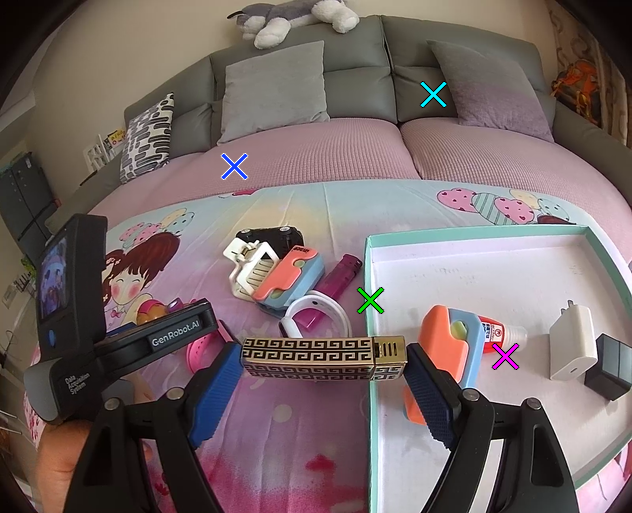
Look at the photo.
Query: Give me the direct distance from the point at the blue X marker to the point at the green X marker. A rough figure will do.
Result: approx. 49 cm
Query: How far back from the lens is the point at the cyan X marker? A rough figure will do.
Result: approx. 59 cm
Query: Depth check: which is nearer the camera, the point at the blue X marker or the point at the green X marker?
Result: the point at the green X marker
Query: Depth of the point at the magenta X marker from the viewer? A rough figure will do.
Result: approx. 13 cm
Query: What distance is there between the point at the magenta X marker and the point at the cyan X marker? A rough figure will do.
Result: approx. 87 cm
